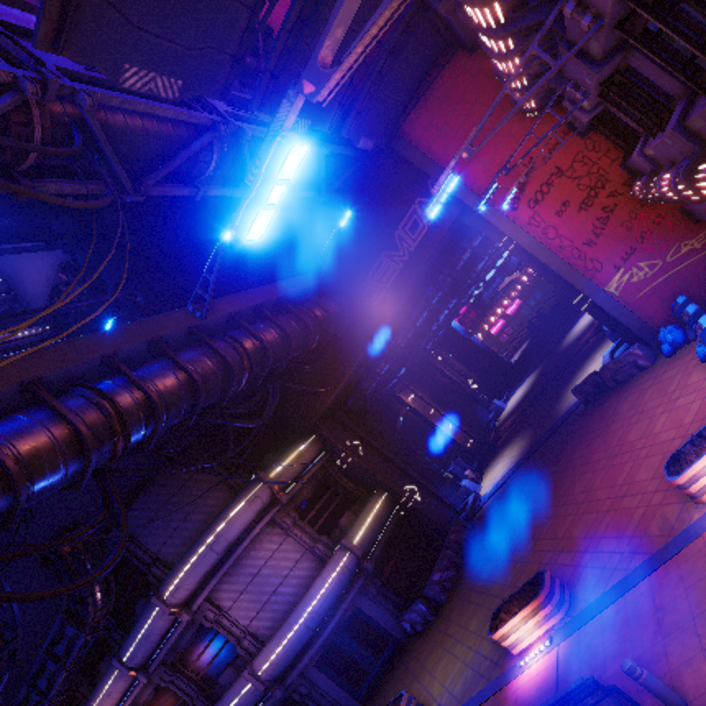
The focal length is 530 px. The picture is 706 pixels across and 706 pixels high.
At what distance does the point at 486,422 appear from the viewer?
130 feet

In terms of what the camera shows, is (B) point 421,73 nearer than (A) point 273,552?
Yes

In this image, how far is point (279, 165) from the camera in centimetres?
329

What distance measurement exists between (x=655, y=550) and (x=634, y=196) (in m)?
11.1

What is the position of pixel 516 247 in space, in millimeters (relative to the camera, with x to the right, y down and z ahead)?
(6722, -4261, 21045)

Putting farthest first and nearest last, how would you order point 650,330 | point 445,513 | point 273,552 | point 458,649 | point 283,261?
1. point 445,513
2. point 283,261
3. point 273,552
4. point 650,330
5. point 458,649

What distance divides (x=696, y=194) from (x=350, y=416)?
23.3 metres

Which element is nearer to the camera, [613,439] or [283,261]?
[613,439]

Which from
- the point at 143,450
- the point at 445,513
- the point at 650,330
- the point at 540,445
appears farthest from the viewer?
the point at 445,513

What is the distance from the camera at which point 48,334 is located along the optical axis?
1348 inches

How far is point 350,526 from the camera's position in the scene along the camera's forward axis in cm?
2449

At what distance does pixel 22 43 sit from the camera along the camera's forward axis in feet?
33.8

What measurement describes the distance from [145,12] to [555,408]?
23637mm

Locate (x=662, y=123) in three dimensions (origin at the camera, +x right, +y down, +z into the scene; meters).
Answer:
(6.70, -4.92, 10.96)

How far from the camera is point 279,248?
83.1 ft

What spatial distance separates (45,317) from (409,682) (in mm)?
29765

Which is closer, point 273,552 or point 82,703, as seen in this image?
point 273,552

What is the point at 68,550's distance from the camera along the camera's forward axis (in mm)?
18300

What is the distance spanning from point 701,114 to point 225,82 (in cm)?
829

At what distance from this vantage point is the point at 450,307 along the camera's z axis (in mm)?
27779

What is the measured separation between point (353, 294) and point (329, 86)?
2096cm

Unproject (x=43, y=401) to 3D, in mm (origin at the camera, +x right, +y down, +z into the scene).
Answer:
(-6089, 1012, 11154)

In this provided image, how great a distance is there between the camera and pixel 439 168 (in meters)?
19.3
